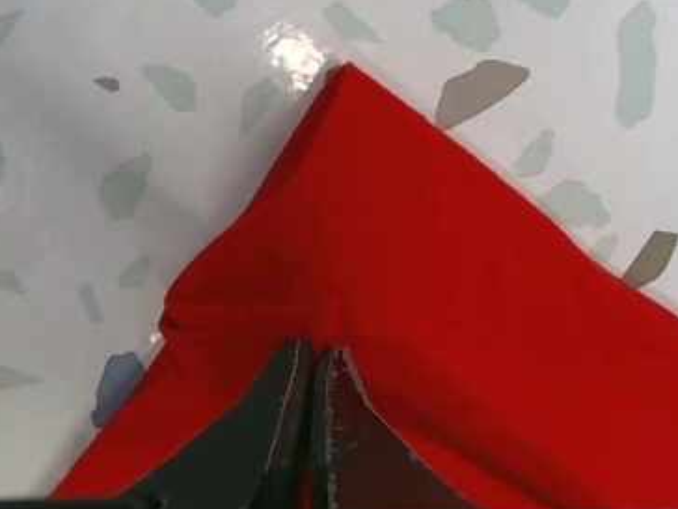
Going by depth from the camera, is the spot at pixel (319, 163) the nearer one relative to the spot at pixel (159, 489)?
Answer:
no
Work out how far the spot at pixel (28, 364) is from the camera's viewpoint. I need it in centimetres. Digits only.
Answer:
17.8
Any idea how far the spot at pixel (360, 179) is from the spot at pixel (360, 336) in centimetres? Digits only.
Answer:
4.0
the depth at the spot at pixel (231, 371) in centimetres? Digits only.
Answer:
17.9
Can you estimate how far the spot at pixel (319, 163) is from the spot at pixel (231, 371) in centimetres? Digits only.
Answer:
5.5
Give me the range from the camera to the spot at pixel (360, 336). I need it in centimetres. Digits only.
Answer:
18.3
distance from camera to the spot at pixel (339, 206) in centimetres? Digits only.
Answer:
17.4
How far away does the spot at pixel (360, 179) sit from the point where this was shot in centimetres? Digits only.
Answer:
17.4
